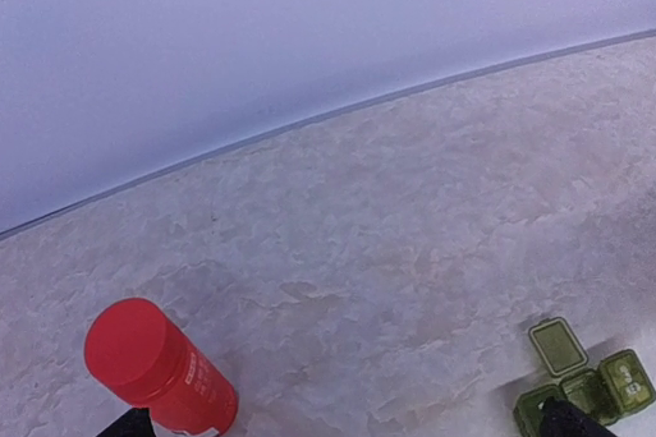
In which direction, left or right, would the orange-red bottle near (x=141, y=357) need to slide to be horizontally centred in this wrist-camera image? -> Right.
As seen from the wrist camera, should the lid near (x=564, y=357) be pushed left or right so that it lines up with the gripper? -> Left.
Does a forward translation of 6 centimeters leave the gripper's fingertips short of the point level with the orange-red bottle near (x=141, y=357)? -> Yes.
